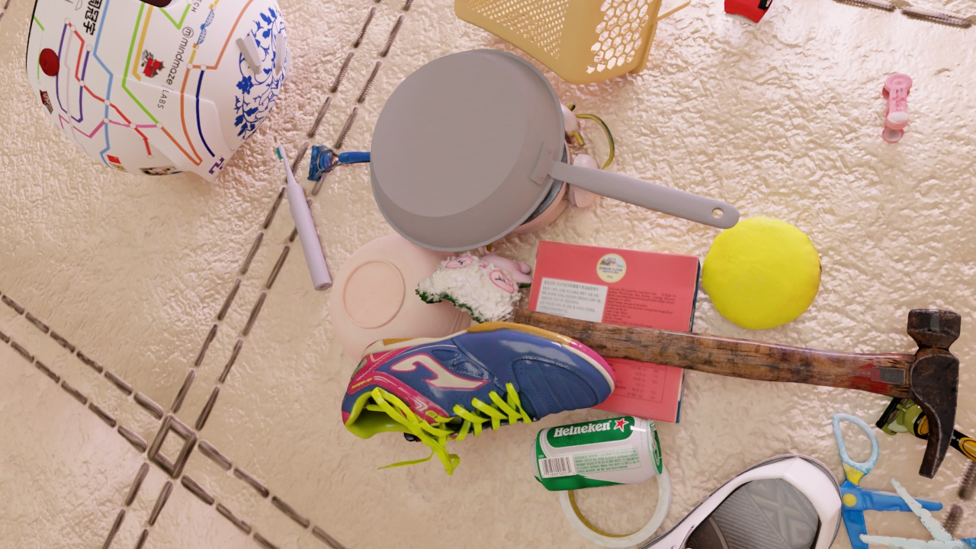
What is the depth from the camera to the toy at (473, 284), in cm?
64.2
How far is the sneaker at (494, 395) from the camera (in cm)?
58.1
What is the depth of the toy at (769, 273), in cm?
58.1
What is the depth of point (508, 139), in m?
0.590
